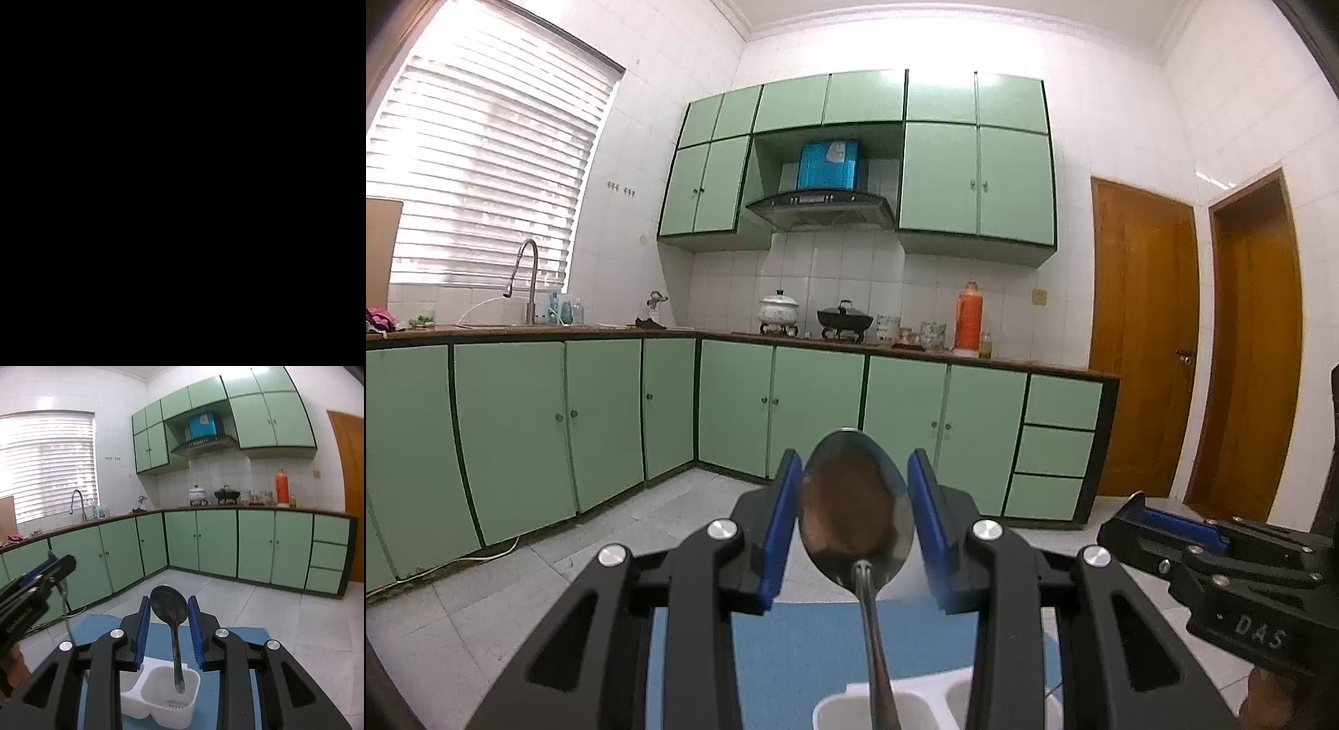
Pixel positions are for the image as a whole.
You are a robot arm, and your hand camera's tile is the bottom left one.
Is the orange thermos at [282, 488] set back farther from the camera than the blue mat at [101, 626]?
yes
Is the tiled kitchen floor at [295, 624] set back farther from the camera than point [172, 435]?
no
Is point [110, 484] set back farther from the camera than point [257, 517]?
yes
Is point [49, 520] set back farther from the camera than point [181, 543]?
no
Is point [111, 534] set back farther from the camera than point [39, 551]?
yes
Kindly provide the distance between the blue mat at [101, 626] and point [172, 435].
233 centimeters
